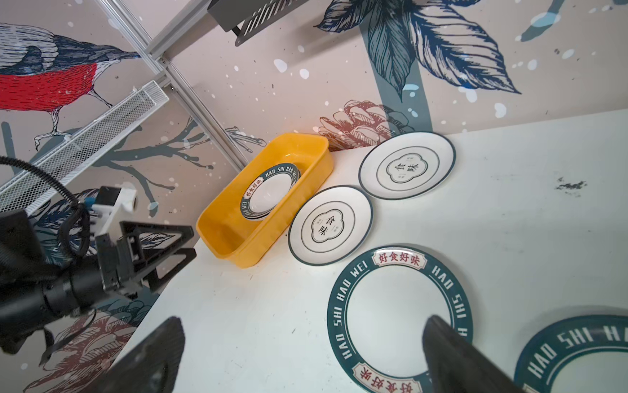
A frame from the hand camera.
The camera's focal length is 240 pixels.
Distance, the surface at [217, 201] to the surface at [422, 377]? 56.4cm
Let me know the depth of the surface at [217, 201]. 65.3cm
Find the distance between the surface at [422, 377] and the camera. 27.6cm
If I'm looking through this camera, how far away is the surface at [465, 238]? 35.8cm
